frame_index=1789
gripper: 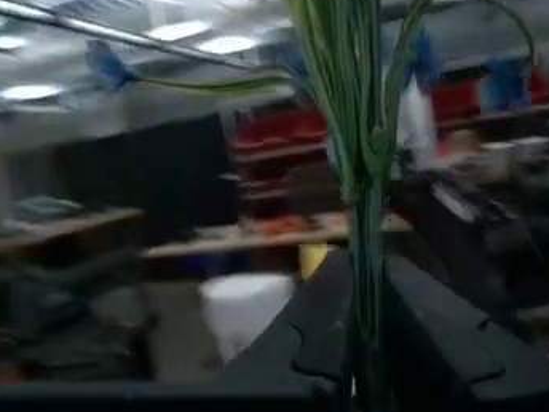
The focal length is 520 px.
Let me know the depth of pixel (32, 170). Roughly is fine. 15 feet
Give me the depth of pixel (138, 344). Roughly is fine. 8 feet
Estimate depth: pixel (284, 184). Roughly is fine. 12 feet
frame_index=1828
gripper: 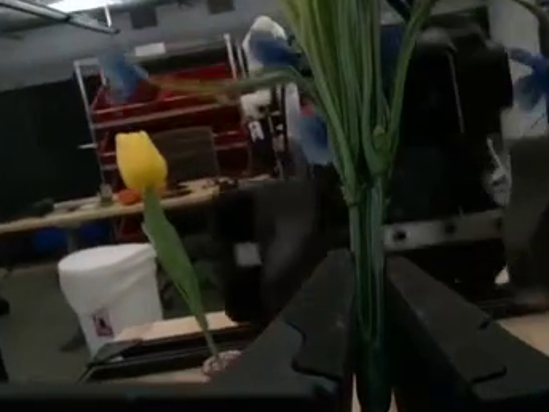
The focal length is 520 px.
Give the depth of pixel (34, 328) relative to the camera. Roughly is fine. 11 feet
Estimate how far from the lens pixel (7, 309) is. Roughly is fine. 12 feet
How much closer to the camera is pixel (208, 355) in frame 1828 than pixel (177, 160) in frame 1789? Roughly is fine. 12 feet
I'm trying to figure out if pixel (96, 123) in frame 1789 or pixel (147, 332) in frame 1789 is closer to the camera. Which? Pixel (147, 332) in frame 1789
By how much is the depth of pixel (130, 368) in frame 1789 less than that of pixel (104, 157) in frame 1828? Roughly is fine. 4 feet
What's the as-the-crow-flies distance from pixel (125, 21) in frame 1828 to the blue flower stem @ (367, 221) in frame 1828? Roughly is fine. 17 feet
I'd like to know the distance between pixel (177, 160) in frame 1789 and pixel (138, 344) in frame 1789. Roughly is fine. 7 feet
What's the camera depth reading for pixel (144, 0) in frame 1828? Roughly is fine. 16 feet
